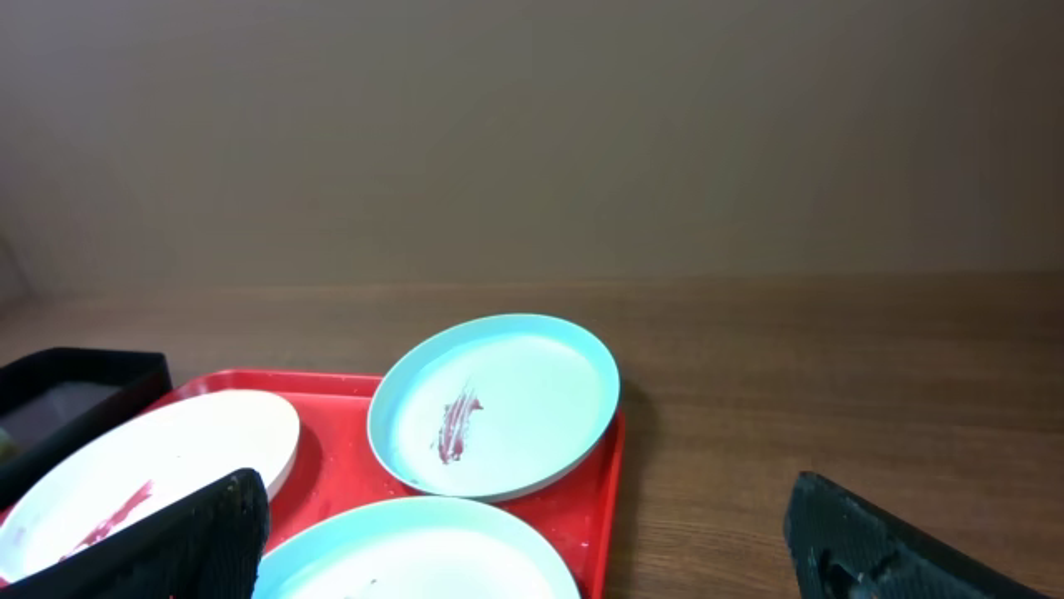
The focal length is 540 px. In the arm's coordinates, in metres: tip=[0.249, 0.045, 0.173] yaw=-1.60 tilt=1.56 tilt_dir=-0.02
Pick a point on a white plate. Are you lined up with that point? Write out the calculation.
White plate: at (441, 548)
Going straight down, the gripper lands: below the picture
Offset right in the picture ~ -0.069 m
Offset up in the picture ~ 0.137 m
Picture right, in the arm's axes = (cos(yaw), sin(yaw)) = (cos(-1.60), sin(-1.60)) = (-0.029, -1.000)
Picture up, in the arm's axes = (-sin(yaw), cos(yaw)) = (1.000, -0.029)
Move = offset right * picture right + offset up * picture up = -0.069 * (-0.029, -1.000) + 0.137 * (1.000, -0.029) = (0.139, 0.065) m
Goal = tip + move = (0.249, 0.045) + (0.139, 0.065) = (0.388, 0.110) m
Distance to move = sqrt(0.139**2 + 0.065**2) = 0.153 m
Lined up (within 0.02 m)? 0.153 >= 0.02, so no
